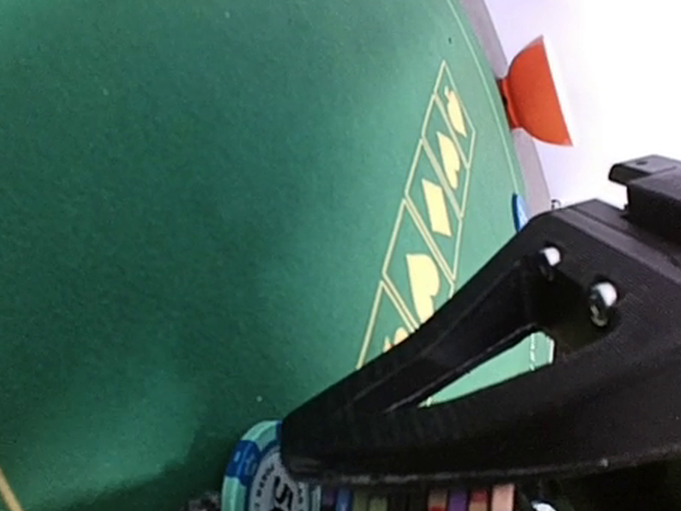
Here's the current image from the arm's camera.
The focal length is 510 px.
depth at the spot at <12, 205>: 73 mm
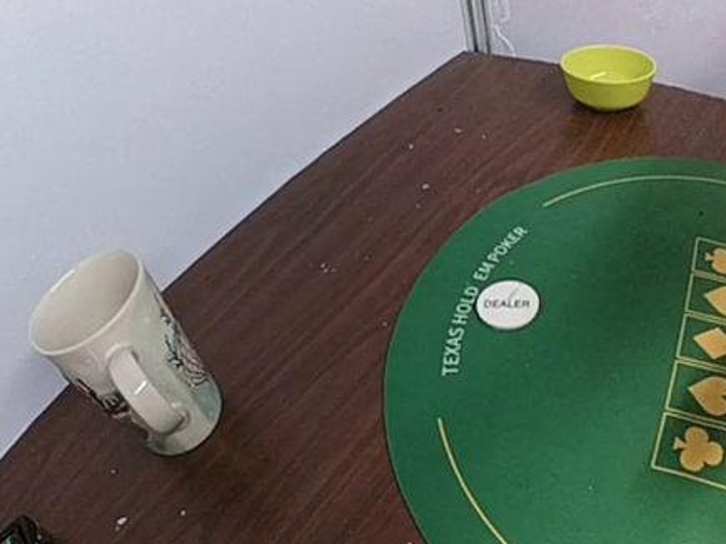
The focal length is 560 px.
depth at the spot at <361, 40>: 666 mm
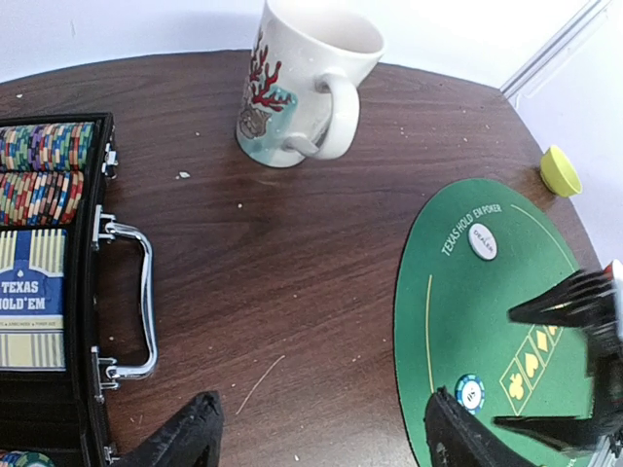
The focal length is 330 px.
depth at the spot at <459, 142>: 447 mm
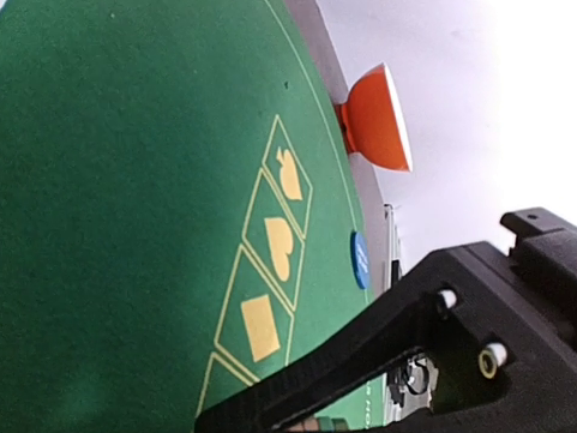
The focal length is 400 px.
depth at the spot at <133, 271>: 96 mm
